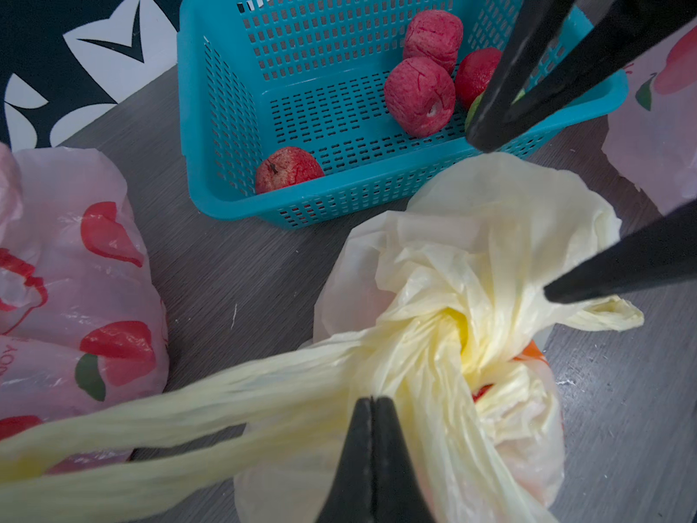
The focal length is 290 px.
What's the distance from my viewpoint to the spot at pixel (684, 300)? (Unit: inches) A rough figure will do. 10
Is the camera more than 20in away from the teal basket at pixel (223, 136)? no
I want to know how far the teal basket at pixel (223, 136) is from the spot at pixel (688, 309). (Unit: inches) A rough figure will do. 18
